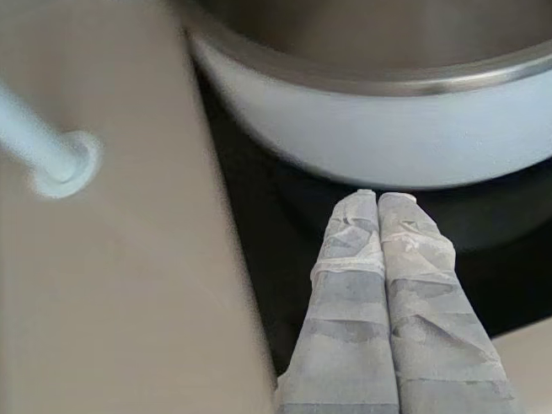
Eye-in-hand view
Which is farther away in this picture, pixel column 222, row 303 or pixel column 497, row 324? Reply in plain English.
Seen from the camera, of pixel column 222, row 303 and pixel column 497, row 324 the further one is pixel column 222, row 303.
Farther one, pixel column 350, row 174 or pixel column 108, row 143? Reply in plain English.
Comparing pixel column 108, row 143 and pixel column 350, row 174, the more distant object is pixel column 108, row 143.
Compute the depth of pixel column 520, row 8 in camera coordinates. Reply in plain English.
Pixel column 520, row 8 has a depth from the camera of 37.4 cm.
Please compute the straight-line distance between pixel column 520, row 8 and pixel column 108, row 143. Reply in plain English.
The Euclidean distance from pixel column 520, row 8 to pixel column 108, row 143 measures 31.3 cm.
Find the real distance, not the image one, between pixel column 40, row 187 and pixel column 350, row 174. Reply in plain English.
Taking depth into account, pixel column 40, row 187 and pixel column 350, row 174 are 23.8 cm apart.
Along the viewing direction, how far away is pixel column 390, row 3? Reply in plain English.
In this image, the depth of pixel column 390, row 3 is roughly 40.9 cm.
